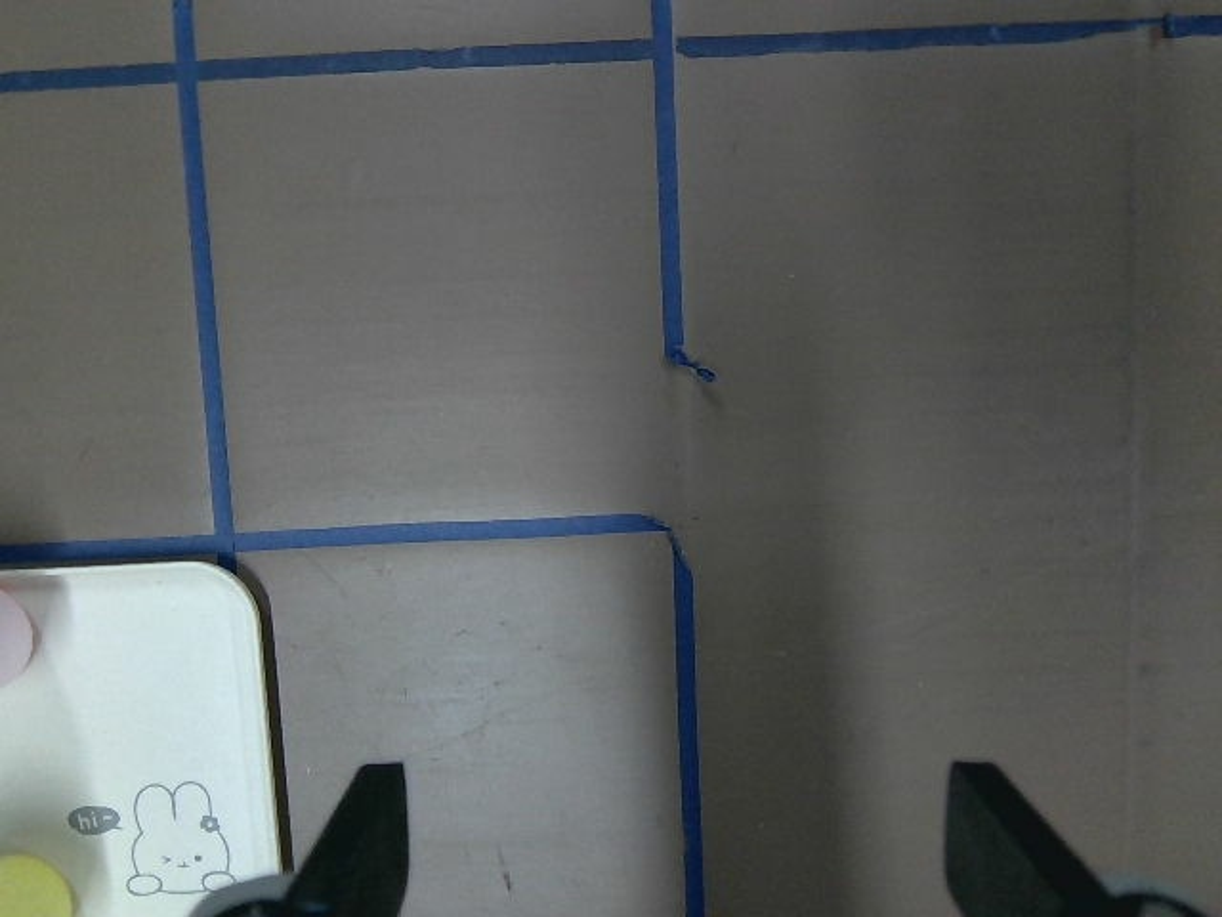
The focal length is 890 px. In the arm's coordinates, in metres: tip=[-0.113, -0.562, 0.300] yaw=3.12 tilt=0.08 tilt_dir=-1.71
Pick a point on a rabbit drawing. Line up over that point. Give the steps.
Rabbit drawing: at (180, 851)
Where the gripper would land: (639, 548)
Offset right in the image ≈ -0.253 m
Offset up in the image ≈ -0.159 m
Image right, in the arm's axes = (cos(yaw), sin(yaw)) = (cos(3.12), sin(3.12)) = (-1.000, 0.022)
Image up, in the arm's axes = (-sin(yaw), cos(yaw)) = (-0.022, -1.000)
Move = offset right * image right + offset up * image up = -0.253 * (-1.000, 0.022) + (-0.159) * (-0.022, -1.000) = (0.256, 0.153) m
New position = tip + move = (-0.113, -0.562) + (0.256, 0.153) = (0.143, -0.409) m
Distance to move = sqrt(0.256^2 + 0.153^2) = 0.298 m
Already lined up (within 0.02 m)? 0.298 >= 0.02, so no
